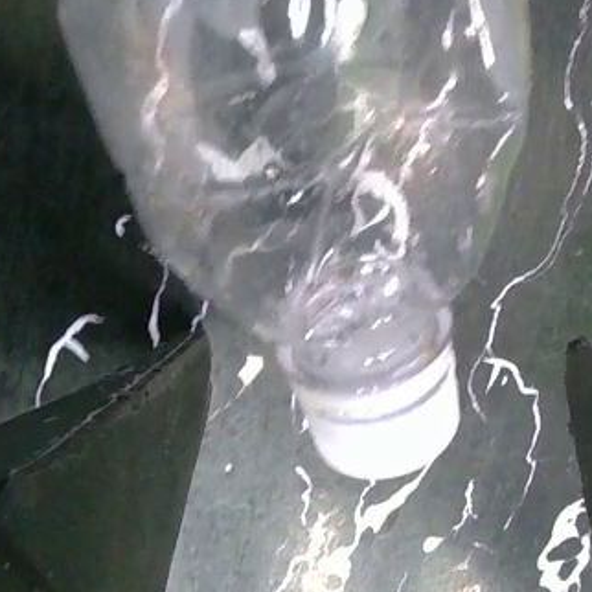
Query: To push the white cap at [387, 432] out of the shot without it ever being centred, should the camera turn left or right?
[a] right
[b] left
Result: b
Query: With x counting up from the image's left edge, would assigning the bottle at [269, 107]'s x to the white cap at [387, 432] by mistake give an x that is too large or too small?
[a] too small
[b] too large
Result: a
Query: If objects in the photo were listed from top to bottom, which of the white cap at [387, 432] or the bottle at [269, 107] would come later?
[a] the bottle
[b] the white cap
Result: b
